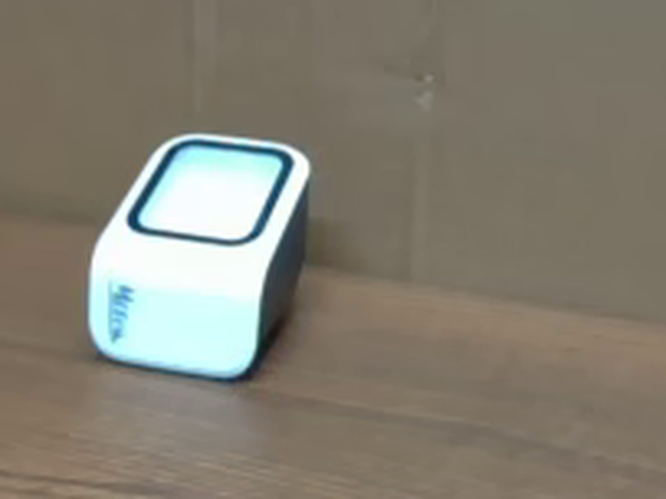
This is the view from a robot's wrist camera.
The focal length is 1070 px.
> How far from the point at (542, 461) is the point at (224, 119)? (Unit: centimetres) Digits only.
31.4
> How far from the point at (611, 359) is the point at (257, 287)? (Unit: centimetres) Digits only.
20.3
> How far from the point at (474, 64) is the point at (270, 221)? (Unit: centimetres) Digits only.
16.0
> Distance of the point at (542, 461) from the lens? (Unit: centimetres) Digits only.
47.8
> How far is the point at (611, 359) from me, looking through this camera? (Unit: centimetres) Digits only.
57.7
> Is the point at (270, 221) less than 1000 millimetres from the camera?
Yes.
